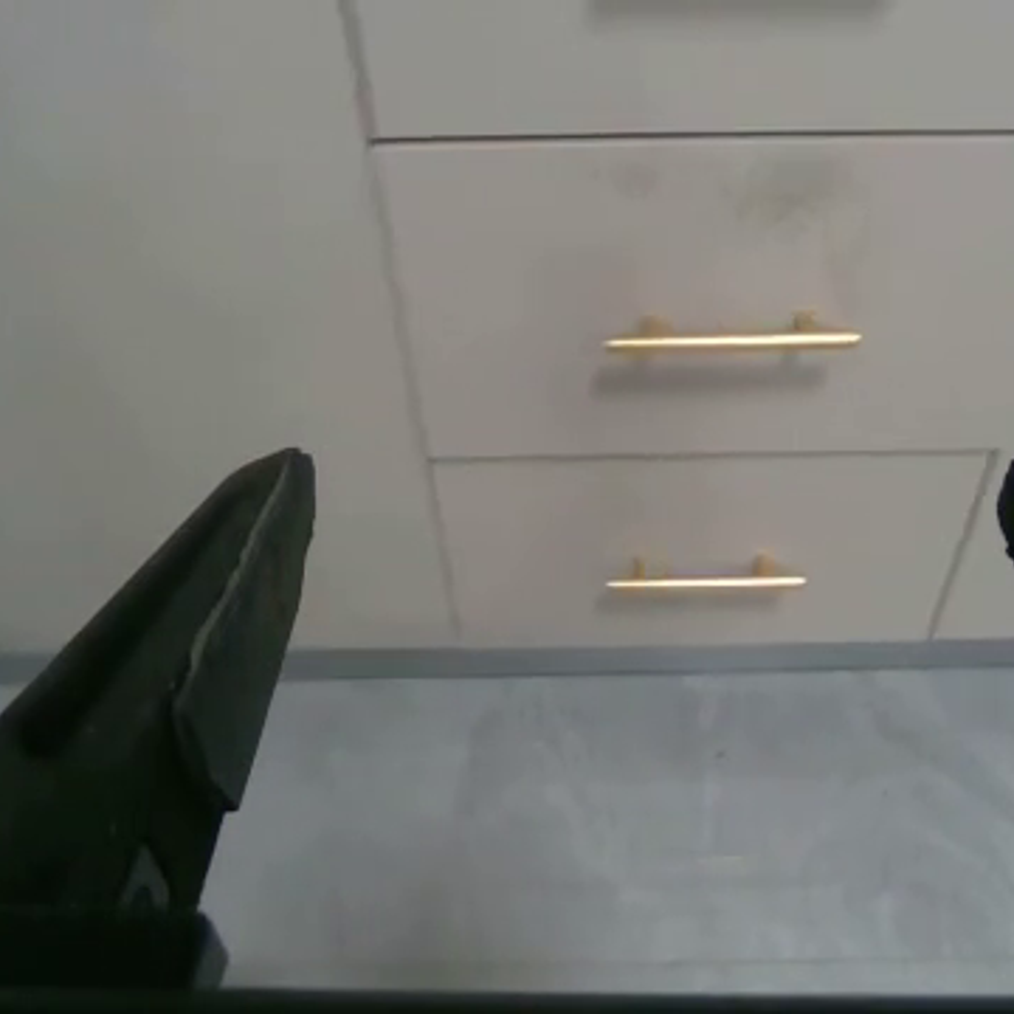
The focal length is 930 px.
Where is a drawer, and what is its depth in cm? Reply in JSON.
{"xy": [854, 519], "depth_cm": 69.3}
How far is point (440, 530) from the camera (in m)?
0.685
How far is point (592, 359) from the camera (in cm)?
58.5
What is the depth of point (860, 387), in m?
0.607
